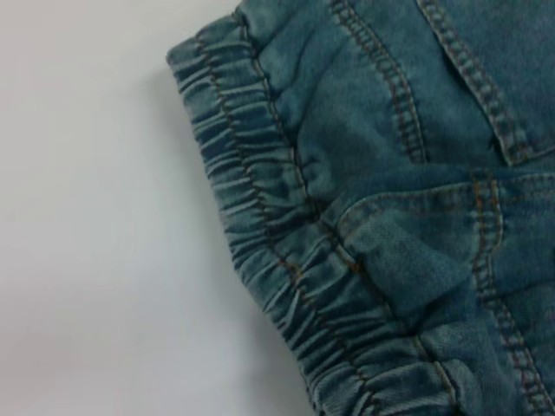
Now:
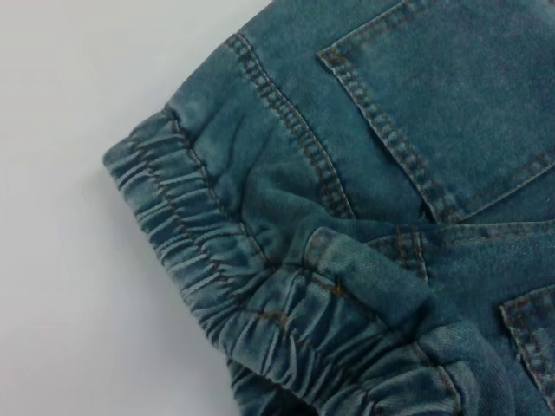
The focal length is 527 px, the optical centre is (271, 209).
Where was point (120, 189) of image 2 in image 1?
[180, 93]
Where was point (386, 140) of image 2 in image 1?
[461, 68]
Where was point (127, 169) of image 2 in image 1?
[191, 73]
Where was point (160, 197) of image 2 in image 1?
[218, 107]
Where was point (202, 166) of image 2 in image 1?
[265, 78]
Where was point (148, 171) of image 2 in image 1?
[210, 78]
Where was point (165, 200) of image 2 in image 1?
[222, 111]
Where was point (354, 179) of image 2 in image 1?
[427, 101]
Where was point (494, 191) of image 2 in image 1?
out of view
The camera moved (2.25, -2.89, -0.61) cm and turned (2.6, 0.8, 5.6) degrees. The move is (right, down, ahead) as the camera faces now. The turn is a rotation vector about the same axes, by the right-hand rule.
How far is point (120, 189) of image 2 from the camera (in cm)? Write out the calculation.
Match in image 1: (180, 93)
Lens distortion: small
Without the rotation = (180, 93) rotated by (-2.6, -0.8, -5.6) degrees = (164, 127)
Parallax in y = 127 - 189 = -62 px
Pixels from centre = 127 - 209 = -82 px
Depth = (focal length * move down - pixels from centre * move ahead) / parallax = (527 * (-2.89) - (-82) * (-0.61)) / (-62) = (-1523.03 - 50.02) / (-62) = -1573.05 / (-62) = 25.4 cm
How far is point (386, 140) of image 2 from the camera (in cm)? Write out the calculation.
Match in image 1: (461, 68)
Lens distortion: small
Without the rotation = (461, 68) rotated by (-2.6, -0.8, -5.6) degrees = (437, 77)
Parallax in y = 77 - 140 = -63 px
Pixels from centre = 77 - 209 = -132 px
Depth = (focal length * move down - pixels from centre * move ahead) / parallax = (527 * (-2.89) - (-132) * (-0.61)) / (-63) = (-1523.03 - 80.52) / (-63) = -1603.55 / (-63) = 25.5 cm
